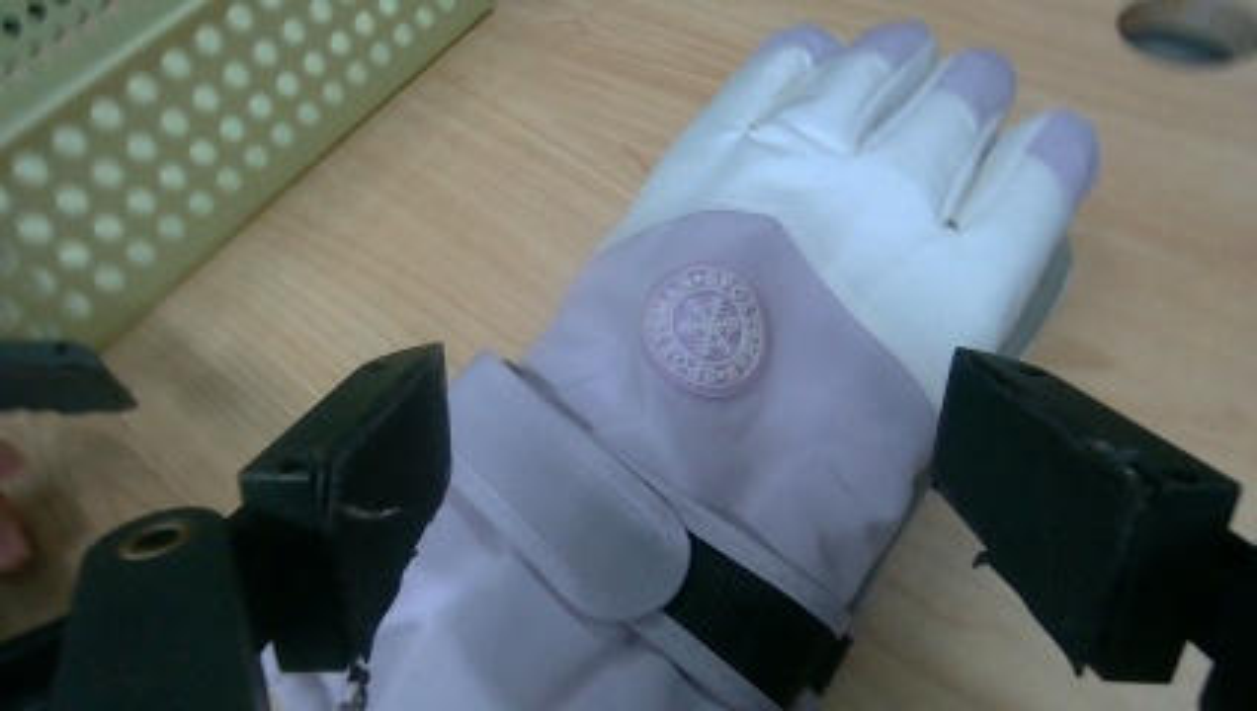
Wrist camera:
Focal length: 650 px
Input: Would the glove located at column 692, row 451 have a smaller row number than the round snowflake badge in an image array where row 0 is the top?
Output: No
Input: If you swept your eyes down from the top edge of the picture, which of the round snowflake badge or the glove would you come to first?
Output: The round snowflake badge
